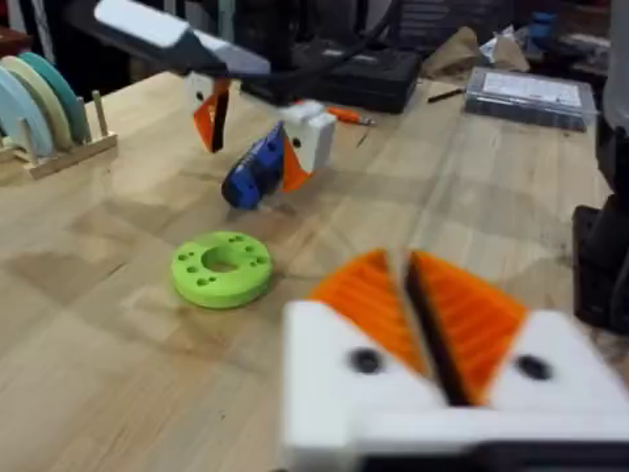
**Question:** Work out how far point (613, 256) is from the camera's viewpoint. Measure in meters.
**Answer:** Maybe 0.450 meters.

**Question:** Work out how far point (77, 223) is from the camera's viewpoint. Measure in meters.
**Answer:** Maybe 0.476 meters.

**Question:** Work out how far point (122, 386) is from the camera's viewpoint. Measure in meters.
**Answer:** Maybe 0.327 meters.

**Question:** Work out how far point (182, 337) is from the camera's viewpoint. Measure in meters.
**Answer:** Maybe 0.367 meters.

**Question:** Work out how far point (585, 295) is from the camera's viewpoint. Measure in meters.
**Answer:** Maybe 0.436 meters.

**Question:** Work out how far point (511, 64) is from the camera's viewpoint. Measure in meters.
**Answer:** Maybe 1.257 meters.

